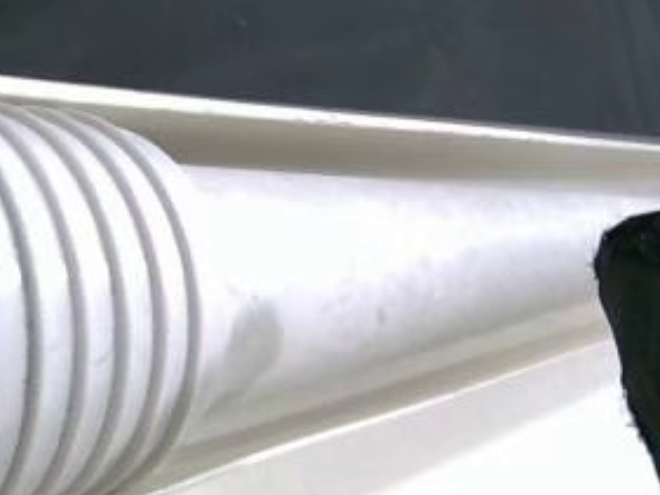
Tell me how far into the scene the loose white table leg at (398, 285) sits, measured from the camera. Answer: Around 14.0 cm.
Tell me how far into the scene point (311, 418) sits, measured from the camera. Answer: Around 13.4 cm.
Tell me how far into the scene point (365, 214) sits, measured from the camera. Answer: Around 13.7 cm.
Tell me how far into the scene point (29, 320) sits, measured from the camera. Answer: Around 8.2 cm.
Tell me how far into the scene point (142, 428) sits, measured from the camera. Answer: Around 9.7 cm.
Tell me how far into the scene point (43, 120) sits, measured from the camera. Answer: Around 9.4 cm.
